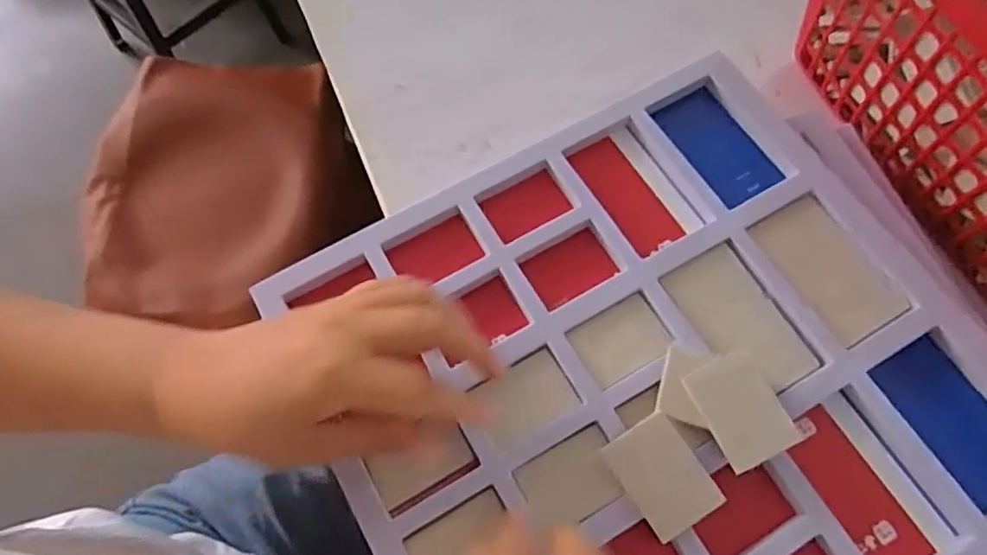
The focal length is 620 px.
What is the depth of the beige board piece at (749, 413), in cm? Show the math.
Edges: (713, 358), (772, 458)
Physical size: about 5.9 cm
Size in the image = sqrt((772 - 713)^2 + (458 - 358)^2) = 116 px
Distance = focal length * physical size / size in the image = 620 * 5.9 / 116 = 31.5 cm
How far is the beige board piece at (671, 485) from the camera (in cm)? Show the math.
Edges: (629, 428), (696, 523)
Physical size: about 5.8 cm
Size in the image = sqrt((696 - 629)^2 + (523 - 428)^2) = 116 px
Distance = focal length * physical size / size in the image = 620 * 5.8 / 116 = 31.0 cm
